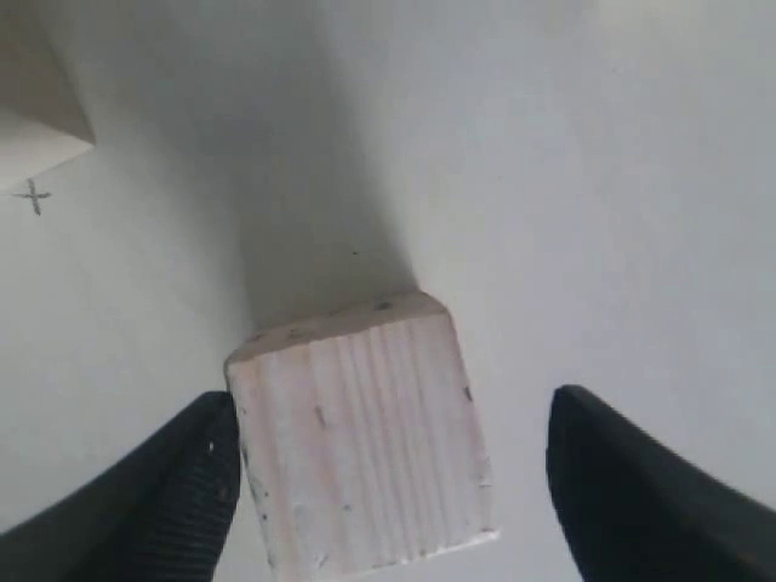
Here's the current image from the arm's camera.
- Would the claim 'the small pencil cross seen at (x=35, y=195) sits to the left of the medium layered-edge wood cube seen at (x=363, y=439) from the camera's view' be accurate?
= yes
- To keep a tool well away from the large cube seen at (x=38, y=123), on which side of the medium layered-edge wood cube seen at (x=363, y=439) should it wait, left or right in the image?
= right
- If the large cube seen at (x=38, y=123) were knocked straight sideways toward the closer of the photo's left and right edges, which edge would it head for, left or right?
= left
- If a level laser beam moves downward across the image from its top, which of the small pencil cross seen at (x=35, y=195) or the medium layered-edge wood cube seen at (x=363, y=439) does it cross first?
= the small pencil cross
